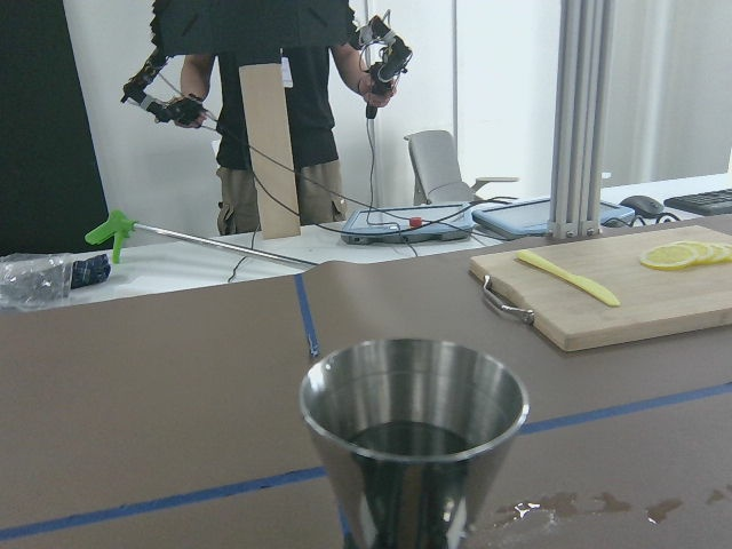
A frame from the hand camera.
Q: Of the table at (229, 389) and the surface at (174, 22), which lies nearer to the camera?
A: That would be the table at (229, 389).
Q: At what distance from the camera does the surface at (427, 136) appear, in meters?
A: Roughly 2.257 meters.
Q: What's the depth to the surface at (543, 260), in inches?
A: 24.3 inches or so.
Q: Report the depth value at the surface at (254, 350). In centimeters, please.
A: Its depth is about 51.8 centimeters.
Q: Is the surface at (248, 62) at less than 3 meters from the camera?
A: yes
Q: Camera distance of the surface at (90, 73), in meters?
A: I'd estimate 2.231 meters.
